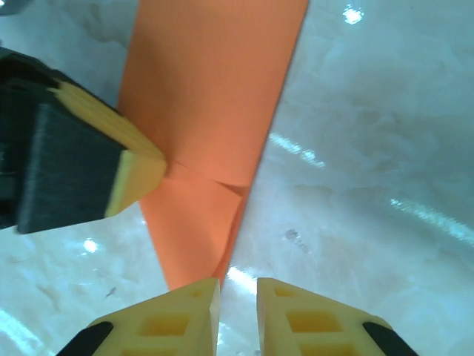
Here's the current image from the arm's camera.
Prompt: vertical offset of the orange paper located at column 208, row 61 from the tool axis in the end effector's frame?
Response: 0.063 meters up

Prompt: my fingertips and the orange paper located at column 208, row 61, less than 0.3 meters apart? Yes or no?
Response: Yes

